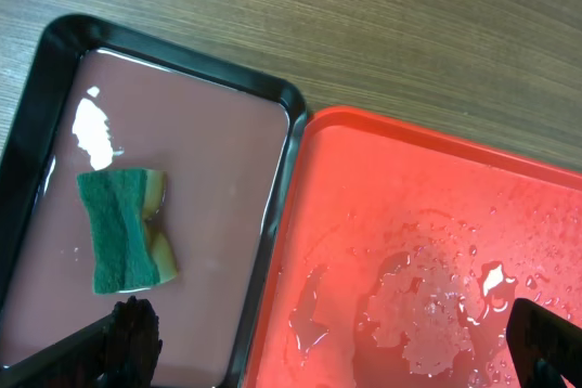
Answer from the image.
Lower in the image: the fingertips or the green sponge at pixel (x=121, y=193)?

the fingertips

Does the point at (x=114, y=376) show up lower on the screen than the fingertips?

yes

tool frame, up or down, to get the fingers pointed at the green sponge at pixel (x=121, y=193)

down

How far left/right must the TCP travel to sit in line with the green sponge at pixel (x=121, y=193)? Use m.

left: 0.153 m

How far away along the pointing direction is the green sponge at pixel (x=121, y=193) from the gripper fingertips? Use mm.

~157 mm

